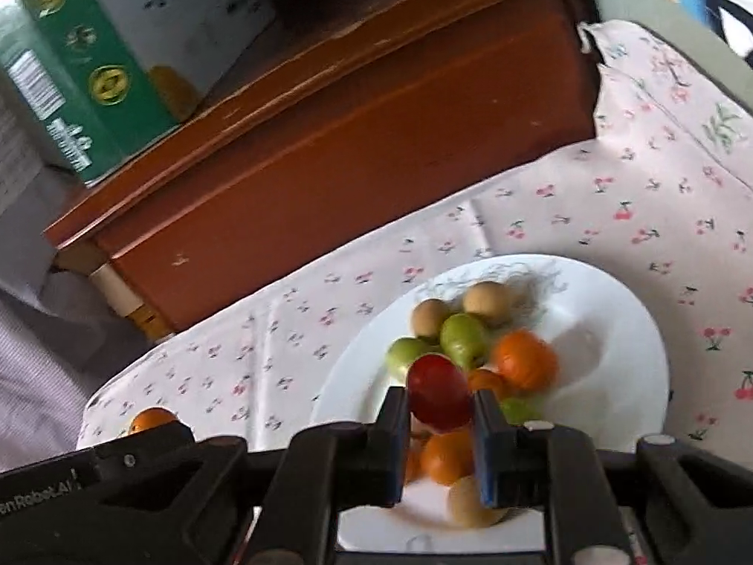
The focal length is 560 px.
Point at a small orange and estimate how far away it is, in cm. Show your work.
Pixel: (525, 360)
Endpoints: (504, 336), (549, 386)
Size in the image = √((549 - 504)² + (386 - 336)²) = 67 px
Real size ≈ 3.5 cm
Distance = focal length · real size / size in the image = 560 · 3.5 / 67 = 29.3 cm
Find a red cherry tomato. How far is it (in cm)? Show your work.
Pixel: (438, 393)
Endpoints: (428, 355), (447, 431)
Size in the image = √((447 - 428)² + (431 - 355)²) = 78 px
Real size ≈ 2.1 cm
Distance = focal length · real size / size in the image = 560 · 2.1 / 78 = 15.1 cm
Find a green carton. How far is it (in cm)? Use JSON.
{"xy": [116, 10], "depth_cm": 31.1}
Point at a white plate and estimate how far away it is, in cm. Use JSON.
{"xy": [612, 389], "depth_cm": 26.2}
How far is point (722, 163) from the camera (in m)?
0.268
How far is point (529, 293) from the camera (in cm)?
33.1
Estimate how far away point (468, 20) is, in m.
0.356
